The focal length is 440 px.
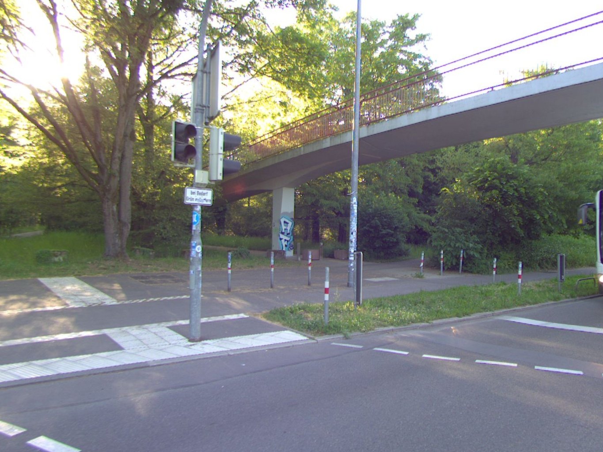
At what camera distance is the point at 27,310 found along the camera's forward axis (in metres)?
8.07

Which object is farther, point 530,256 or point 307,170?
point 307,170

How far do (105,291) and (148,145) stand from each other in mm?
11626

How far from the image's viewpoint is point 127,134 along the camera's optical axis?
16.6 meters

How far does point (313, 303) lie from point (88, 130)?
11.1 m

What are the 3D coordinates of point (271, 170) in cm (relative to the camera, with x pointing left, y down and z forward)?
(157, -285, 2366)

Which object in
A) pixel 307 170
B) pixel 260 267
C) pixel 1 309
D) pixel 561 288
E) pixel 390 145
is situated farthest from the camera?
pixel 307 170

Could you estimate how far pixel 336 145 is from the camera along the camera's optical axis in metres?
19.0

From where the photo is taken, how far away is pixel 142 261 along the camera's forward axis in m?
16.3

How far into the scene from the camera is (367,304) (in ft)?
29.4

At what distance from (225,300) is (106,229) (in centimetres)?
896

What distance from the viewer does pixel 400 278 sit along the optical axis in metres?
14.5

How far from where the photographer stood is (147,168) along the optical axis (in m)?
18.1

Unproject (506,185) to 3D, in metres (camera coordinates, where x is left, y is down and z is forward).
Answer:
(-9.05, -1.73, 18.98)

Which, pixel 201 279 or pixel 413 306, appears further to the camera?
pixel 201 279

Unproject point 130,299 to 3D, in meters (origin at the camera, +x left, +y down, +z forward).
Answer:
(3.59, 1.49, 9.33)

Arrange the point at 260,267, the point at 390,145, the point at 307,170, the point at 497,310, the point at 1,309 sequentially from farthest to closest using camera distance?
1. the point at 307,170
2. the point at 390,145
3. the point at 260,267
4. the point at 497,310
5. the point at 1,309

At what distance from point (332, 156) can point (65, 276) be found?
479 inches

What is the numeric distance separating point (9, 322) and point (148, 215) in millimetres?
12988

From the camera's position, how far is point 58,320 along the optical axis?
728 centimetres

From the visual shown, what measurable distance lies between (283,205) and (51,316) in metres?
17.4

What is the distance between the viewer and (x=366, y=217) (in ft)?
76.0

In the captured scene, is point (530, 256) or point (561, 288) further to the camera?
point (530, 256)
